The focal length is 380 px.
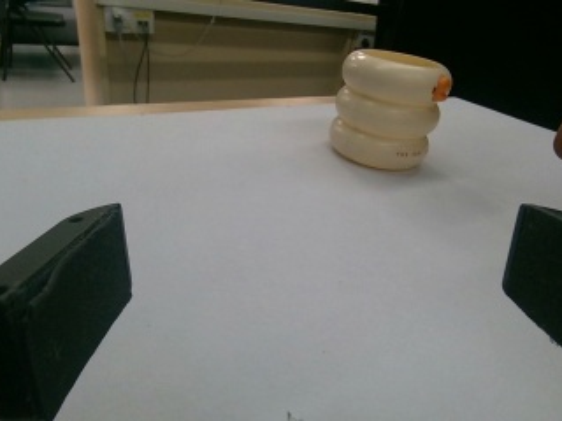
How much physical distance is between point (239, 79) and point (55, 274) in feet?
5.816

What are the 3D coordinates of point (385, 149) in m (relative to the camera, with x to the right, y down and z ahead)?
(0.098, -0.057, 0.361)

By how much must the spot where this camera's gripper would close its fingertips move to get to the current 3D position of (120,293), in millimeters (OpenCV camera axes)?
(-45, 17, -26)

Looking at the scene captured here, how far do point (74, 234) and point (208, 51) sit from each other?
169.0 centimetres

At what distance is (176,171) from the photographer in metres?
0.320

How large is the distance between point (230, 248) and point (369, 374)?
0.362 feet

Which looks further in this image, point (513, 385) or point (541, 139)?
point (541, 139)

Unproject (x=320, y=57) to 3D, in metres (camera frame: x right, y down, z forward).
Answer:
(0.192, -0.752, 1.865)

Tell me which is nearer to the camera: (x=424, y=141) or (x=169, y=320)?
(x=169, y=320)

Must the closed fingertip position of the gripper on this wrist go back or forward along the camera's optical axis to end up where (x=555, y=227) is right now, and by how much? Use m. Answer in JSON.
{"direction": "back", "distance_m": 0.031}

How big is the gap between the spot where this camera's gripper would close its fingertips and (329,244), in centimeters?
15.0

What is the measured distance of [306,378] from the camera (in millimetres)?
169

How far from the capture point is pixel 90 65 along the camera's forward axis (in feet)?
5.182

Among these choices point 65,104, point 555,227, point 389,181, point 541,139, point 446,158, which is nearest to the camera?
point 555,227

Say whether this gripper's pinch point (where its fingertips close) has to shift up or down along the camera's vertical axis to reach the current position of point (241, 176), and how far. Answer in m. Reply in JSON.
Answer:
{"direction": "up", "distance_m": 0.031}

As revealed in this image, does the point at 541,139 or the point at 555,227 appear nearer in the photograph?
the point at 555,227

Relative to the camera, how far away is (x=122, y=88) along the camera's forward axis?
4.911 feet

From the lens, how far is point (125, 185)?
0.949 feet

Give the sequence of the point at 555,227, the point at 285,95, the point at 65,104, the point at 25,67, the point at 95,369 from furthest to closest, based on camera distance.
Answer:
1. the point at 25,67
2. the point at 65,104
3. the point at 285,95
4. the point at 95,369
5. the point at 555,227

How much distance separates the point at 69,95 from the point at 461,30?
2410 millimetres

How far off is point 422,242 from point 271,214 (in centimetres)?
11.1

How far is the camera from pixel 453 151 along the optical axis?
46.1cm

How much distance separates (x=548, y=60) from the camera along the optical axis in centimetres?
89.9

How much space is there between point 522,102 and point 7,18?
337.1cm

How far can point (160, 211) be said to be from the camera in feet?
0.870

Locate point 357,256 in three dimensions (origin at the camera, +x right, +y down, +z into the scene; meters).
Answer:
(0.050, 0.030, 0.251)

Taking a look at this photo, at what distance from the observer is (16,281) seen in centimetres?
5.7
